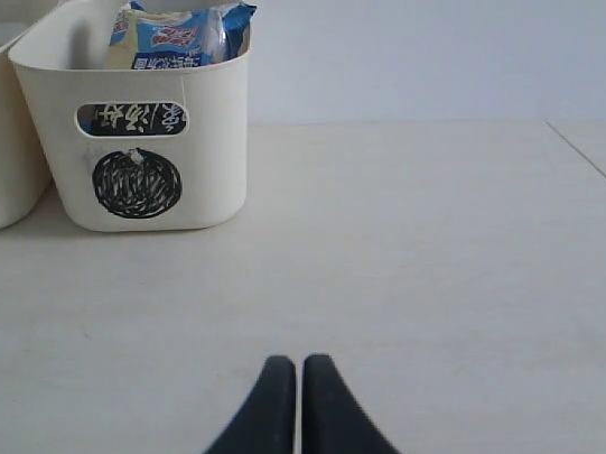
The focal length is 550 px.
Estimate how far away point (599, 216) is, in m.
0.500
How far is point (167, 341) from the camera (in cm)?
36.5
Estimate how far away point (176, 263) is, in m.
0.435
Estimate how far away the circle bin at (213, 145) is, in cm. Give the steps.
Actual span ≈ 15.6 cm
Opposite edges: (33, 116), (246, 116)
Span in the image = 246 − 33 = 213 px
Depth = focal length × actual span / span in the image = 550 × 15.6 / 213 = 40.3 cm
